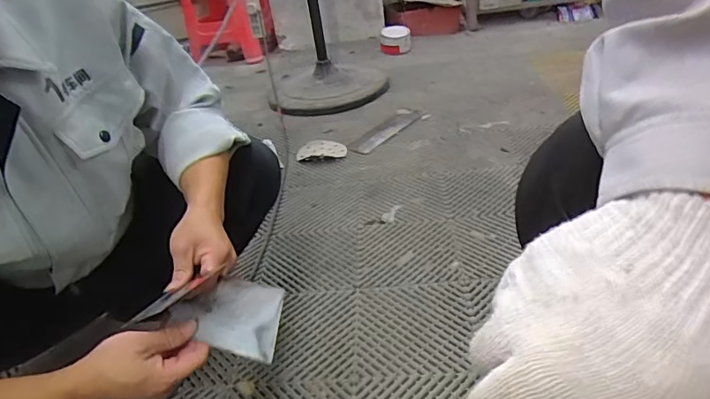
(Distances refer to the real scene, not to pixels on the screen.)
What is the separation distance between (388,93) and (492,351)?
1415 millimetres

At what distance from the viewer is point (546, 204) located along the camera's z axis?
373mm

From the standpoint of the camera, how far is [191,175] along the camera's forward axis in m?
0.605

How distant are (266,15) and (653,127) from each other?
1812 mm

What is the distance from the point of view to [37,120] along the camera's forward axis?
471 millimetres

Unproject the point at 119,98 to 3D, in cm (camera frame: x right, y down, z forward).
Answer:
(-26.4, -11.3, 55.0)

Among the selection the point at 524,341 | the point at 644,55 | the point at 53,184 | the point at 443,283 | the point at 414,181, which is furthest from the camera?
the point at 414,181

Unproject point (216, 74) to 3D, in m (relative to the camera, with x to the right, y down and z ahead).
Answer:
(-0.505, -0.456, 1.794)

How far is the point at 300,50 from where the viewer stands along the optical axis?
75.93 inches

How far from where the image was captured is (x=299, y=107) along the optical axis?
1535mm

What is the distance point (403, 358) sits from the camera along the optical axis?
2.528ft

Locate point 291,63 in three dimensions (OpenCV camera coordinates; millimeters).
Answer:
(-241, -521, 1874)

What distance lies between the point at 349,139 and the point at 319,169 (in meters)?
0.156

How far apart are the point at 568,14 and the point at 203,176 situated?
1775mm

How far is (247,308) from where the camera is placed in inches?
19.15

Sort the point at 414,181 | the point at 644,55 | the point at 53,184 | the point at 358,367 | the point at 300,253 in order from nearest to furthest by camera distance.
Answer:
the point at 644,55, the point at 53,184, the point at 358,367, the point at 300,253, the point at 414,181

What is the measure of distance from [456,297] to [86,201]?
1.955 feet

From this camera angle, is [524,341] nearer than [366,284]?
Yes

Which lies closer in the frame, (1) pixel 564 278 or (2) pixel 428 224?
(1) pixel 564 278

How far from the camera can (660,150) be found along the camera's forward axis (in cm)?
21.9

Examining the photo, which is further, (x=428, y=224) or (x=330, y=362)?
(x=428, y=224)

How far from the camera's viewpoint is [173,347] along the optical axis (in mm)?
465

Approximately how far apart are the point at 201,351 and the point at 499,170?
2.878ft
